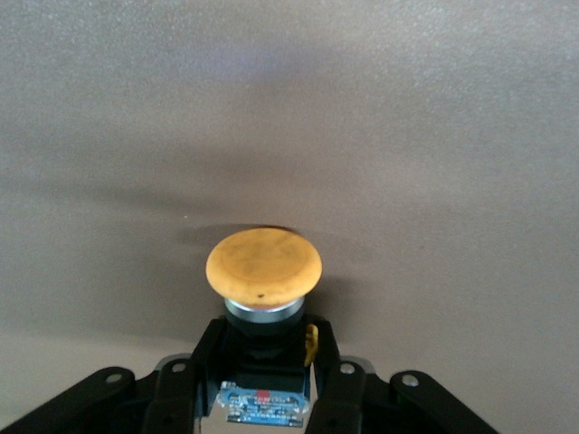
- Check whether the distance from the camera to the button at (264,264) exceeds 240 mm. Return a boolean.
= false
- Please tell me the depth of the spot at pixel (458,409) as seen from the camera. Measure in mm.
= 97
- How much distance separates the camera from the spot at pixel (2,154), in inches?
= 4.9
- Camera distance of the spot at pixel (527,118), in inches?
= 4.4
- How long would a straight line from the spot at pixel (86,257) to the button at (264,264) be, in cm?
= 8.2
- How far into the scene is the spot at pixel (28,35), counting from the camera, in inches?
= 4.2
